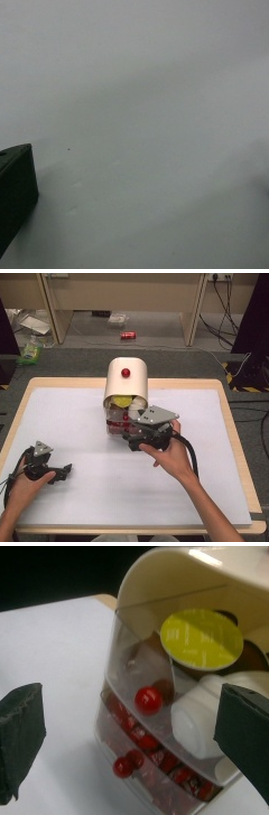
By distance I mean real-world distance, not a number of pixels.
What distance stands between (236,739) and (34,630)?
39.4cm

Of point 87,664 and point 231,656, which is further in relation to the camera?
point 87,664

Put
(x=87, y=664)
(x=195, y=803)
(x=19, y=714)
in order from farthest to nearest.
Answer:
(x=87, y=664), (x=195, y=803), (x=19, y=714)

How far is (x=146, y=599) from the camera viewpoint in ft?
0.58

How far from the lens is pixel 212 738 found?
14.1 centimetres

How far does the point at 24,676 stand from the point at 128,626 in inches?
8.25

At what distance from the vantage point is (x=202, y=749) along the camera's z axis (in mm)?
145

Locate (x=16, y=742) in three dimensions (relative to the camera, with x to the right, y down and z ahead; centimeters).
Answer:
(-3.5, 1.8, 6.8)

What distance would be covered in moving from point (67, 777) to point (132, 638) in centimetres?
15.4

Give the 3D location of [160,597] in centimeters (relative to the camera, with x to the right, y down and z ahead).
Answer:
(1.9, -6.3, 18.7)

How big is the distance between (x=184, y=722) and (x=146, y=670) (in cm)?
4.4

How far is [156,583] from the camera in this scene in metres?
0.17

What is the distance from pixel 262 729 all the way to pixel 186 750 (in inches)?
3.35

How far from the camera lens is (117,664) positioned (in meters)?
0.19

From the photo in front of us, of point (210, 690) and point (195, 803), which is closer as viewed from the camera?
point (210, 690)

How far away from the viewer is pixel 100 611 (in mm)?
502

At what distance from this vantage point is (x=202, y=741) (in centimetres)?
14.3

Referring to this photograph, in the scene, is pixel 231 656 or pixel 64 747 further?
pixel 64 747

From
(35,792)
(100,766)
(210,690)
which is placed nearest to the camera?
(210,690)

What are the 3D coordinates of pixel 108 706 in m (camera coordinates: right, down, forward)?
(-0.022, 0.022, 0.204)

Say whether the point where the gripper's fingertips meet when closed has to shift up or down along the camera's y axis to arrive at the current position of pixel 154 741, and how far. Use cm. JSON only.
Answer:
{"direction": "down", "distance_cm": 3.7}

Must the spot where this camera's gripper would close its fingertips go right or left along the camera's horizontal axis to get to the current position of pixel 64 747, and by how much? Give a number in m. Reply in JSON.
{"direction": "left", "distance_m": 0.072}

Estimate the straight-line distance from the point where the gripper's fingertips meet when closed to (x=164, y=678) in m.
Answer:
0.05

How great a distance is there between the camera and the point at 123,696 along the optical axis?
184 millimetres

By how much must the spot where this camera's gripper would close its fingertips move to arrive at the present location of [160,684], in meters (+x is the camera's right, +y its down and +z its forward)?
(0.020, -0.004, 0.047)

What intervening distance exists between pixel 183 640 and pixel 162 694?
40 millimetres

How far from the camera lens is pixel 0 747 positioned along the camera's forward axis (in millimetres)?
61
